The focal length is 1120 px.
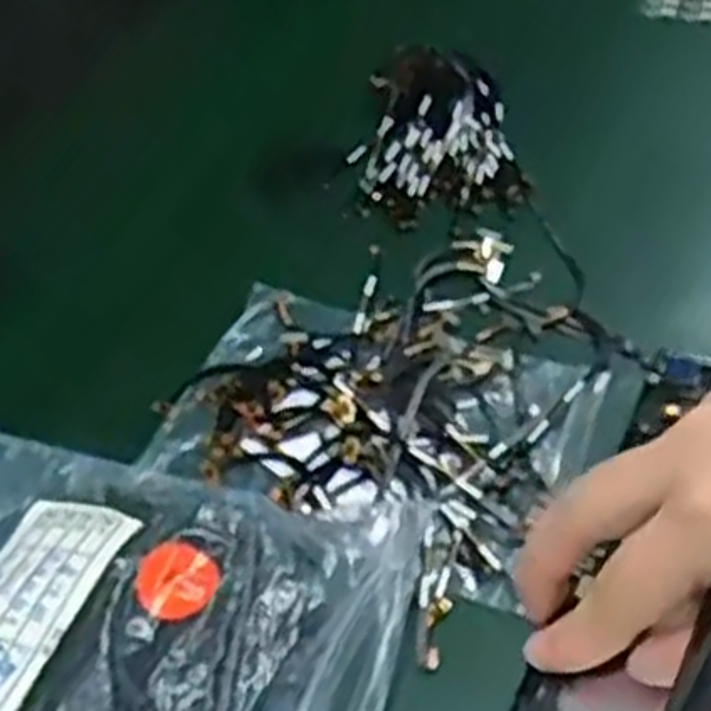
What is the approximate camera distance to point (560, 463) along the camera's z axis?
38.2 centimetres

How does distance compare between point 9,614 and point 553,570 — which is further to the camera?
point 9,614

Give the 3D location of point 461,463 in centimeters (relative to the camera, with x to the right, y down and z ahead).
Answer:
(3.6, 3.6, 38.4)

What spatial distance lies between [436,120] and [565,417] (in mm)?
173

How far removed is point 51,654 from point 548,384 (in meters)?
0.184

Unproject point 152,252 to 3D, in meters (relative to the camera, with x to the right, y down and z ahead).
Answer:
(-0.086, -0.044, 0.483)

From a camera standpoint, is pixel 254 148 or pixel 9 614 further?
pixel 254 148

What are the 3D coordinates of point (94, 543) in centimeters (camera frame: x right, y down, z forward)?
(-8.0, 5.8, 36.1)

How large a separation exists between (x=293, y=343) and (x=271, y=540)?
0.093 metres

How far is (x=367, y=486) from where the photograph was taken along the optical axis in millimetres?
380

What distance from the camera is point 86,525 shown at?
1.205 feet

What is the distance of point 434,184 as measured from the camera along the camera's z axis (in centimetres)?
48.4

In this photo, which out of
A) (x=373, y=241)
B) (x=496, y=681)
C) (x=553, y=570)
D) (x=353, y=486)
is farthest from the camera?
(x=373, y=241)

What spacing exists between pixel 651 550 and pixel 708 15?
37.9 centimetres

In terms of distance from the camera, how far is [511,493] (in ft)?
1.225

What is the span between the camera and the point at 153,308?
0.469m

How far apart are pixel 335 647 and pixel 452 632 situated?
0.037 m

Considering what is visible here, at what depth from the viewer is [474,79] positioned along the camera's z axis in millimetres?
521

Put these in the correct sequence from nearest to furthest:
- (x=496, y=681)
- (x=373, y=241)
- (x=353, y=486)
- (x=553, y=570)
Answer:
(x=553, y=570)
(x=496, y=681)
(x=353, y=486)
(x=373, y=241)

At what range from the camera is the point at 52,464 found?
0.393 m

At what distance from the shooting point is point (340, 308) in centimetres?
44.3

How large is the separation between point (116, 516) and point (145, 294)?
0.129 metres

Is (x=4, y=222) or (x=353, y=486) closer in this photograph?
(x=353, y=486)
